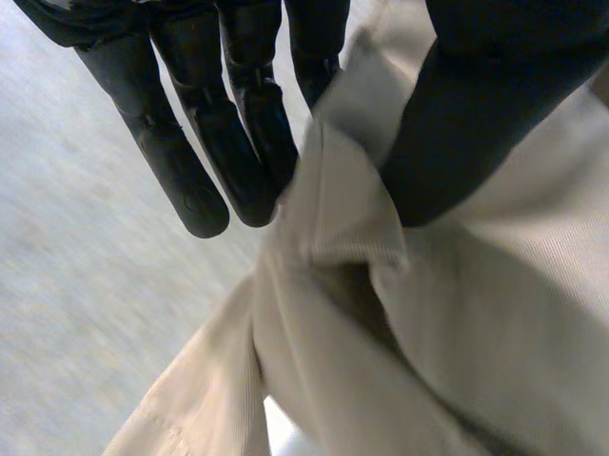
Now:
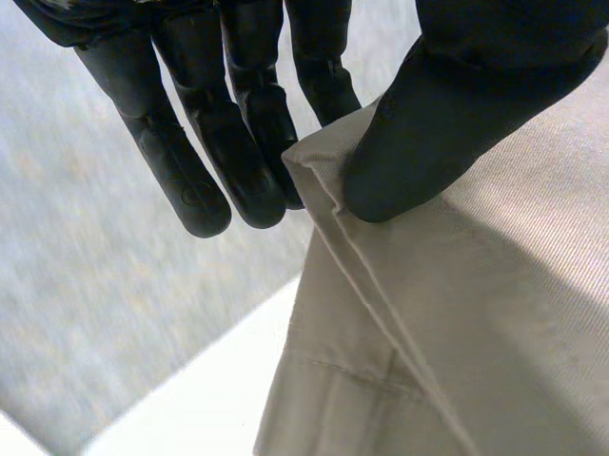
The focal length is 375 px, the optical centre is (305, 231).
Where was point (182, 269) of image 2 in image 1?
[160, 350]
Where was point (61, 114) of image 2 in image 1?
[20, 180]
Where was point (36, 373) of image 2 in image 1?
out of view
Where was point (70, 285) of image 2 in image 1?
[20, 381]
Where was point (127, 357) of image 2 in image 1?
out of view
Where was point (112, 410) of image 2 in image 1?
out of view
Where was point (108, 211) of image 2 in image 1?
[72, 285]
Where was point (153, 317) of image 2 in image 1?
[125, 415]
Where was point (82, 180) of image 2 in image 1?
[41, 252]
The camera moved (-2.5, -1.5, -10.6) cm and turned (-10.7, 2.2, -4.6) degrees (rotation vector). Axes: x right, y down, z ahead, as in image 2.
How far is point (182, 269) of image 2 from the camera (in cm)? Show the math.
Match in image 1: (160, 350)
Lens distortion: small
Corrected for the turn = (160, 350) rotated by (10.7, -2.2, 4.6) degrees = (143, 266)
Disparity in x = 143 - 182 = -39 px
Pixels from centre = 143 - 305 = -162 px
Depth = (focal length × move right - pixels from centre × move ahead) / disparity = (375 × (-2.5) - (-162) × (-10.6)) / (-39) = (-937.5 - 1717.2) / (-39) = -2654.7 / (-39) = 68.1 cm
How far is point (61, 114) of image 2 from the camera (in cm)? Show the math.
Match in image 1: (20, 180)
Lens distortion: small
Corrected for the turn = (20, 180) rotated by (10.7, -2.2, 4.6) degrees = (-11, 77)
Disparity in x = -11 - 61 = -72 px
Pixels from centre = -11 - 305 = -316 px
Depth = (focal length × move right - pixels from centre × move ahead) / disparity = (375 × (-2.5) - (-316) × (-10.6)) / (-72) = (-937.5 - 3349.6) / (-72) = -4287.1 / (-72) = 59.5 cm
